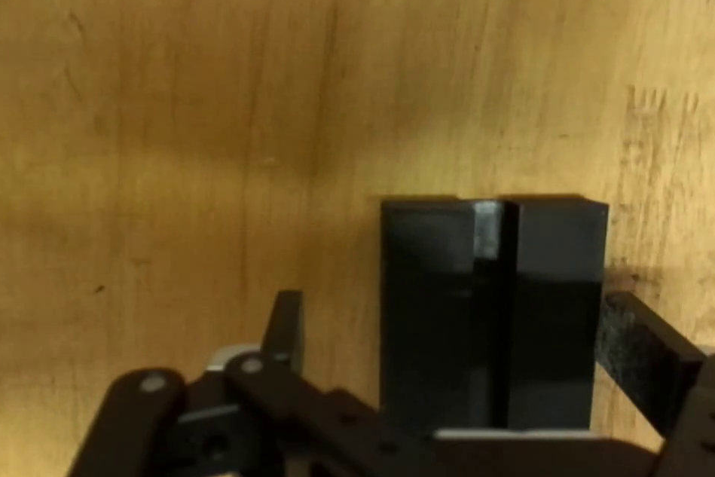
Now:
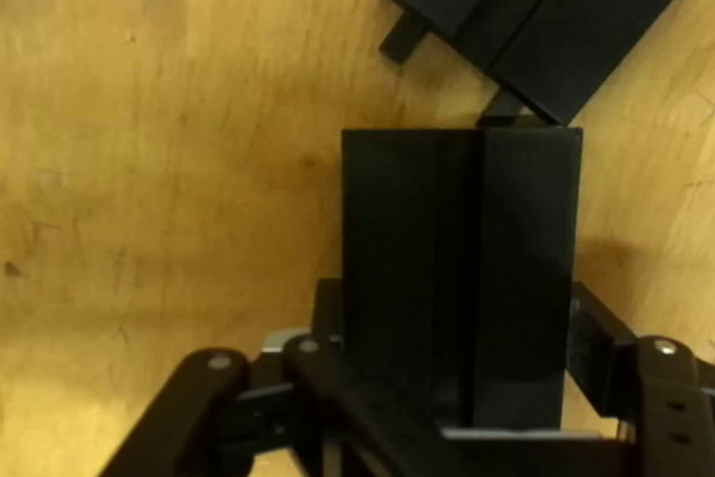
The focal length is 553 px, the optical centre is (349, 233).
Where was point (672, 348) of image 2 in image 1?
on the gripper
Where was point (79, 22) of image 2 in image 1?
out of view
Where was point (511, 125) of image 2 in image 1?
moved
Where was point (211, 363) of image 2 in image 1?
on the gripper
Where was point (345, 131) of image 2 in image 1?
moved
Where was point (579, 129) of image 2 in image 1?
moved
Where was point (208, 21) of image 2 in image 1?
out of view
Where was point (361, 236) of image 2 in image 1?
moved
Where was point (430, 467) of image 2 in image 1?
on the gripper
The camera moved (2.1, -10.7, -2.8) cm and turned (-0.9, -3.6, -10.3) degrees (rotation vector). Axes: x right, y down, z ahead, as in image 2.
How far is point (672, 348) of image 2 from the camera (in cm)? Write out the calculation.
Same point in image 1: it moves with the camera, so can't triangulate
Depth by eye ≈ 12.1 cm
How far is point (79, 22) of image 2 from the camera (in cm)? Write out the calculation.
Same point in image 1: out of view, so can't triangulate
Depth by eye ≈ 16.3 cm
